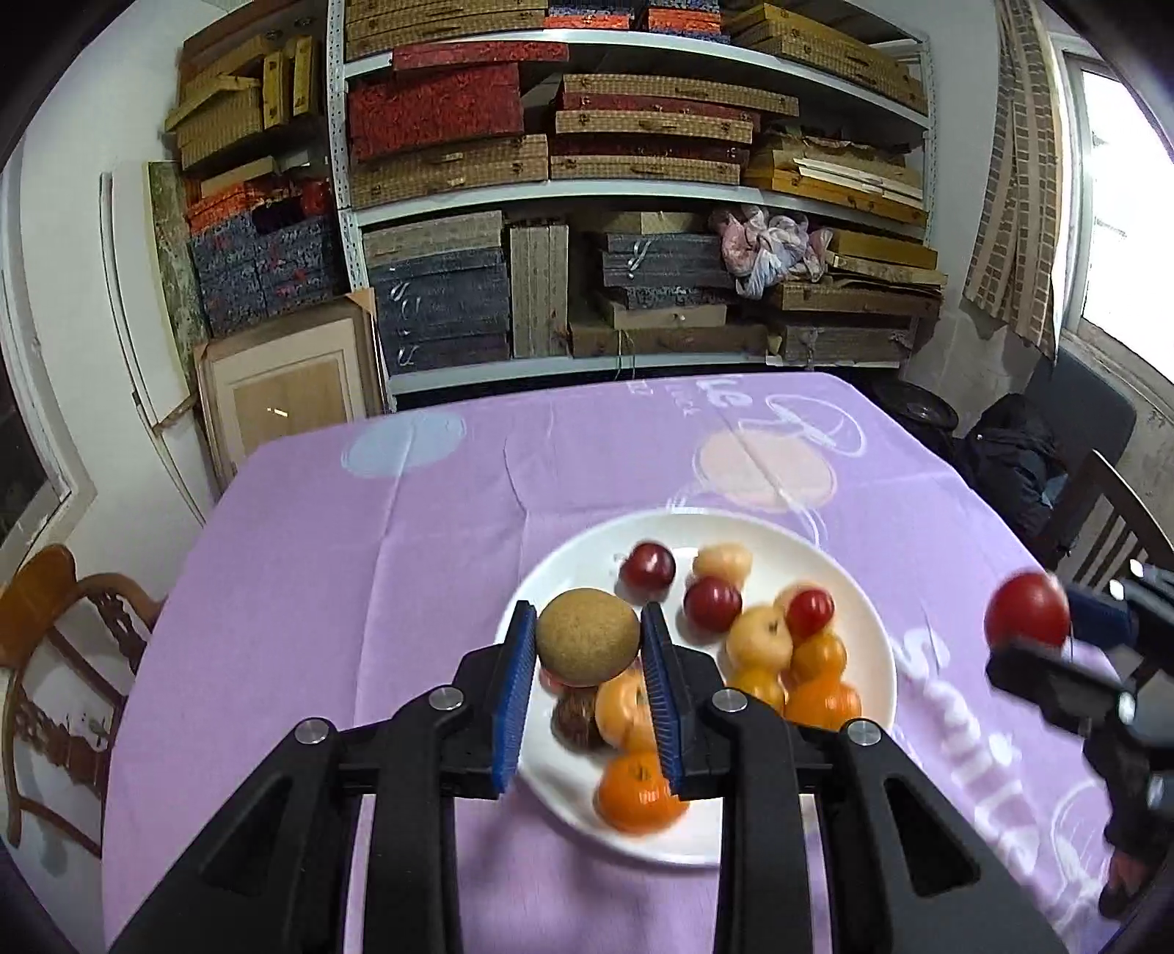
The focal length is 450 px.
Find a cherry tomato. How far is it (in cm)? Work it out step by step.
Pixel: (711, 601)
Endpoints: (697, 625), (726, 581)
Size in the image = √((726 − 697)² + (625 − 581)²) = 53 px
Real size ≈ 3.4 cm
Depth = focal length × real size ÷ size in the image = 450 × 3.4 ÷ 53 = 28.9 cm
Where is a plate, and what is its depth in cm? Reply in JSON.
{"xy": [564, 776], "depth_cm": 21.5}
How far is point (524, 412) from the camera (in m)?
0.567
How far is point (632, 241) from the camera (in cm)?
110.8
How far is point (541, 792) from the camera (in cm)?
19.0
